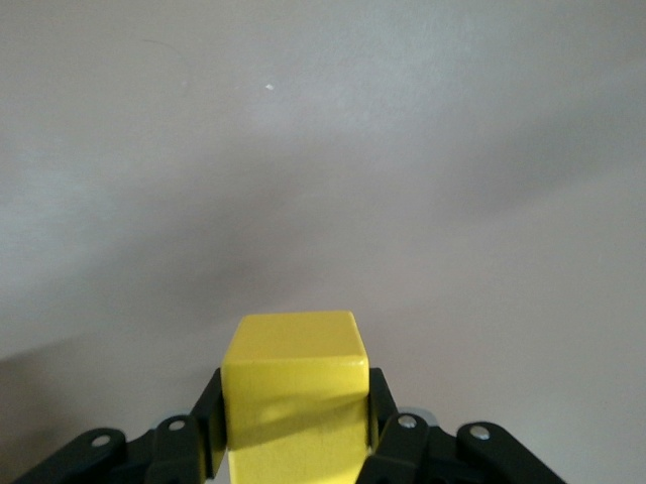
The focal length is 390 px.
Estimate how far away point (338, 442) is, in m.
0.13
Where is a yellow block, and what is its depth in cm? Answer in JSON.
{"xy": [295, 368], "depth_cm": 12.7}
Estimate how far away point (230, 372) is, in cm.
12.7
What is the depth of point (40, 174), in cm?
36.5
